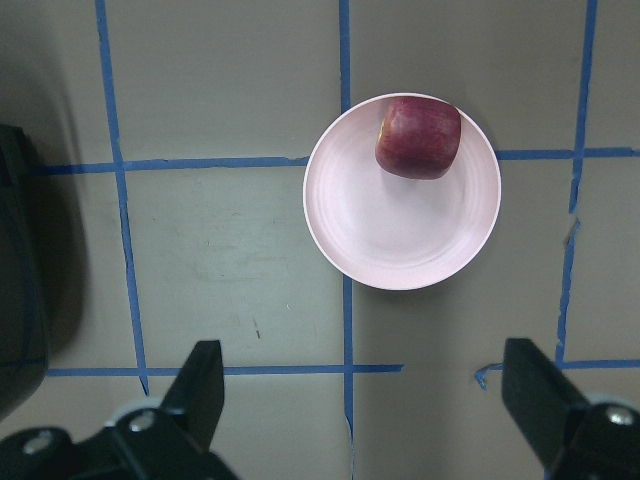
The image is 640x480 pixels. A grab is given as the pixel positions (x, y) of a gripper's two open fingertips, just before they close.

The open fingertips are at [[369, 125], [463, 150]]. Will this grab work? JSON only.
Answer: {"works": true}

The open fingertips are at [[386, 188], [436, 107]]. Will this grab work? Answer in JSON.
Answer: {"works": false, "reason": "slips"}

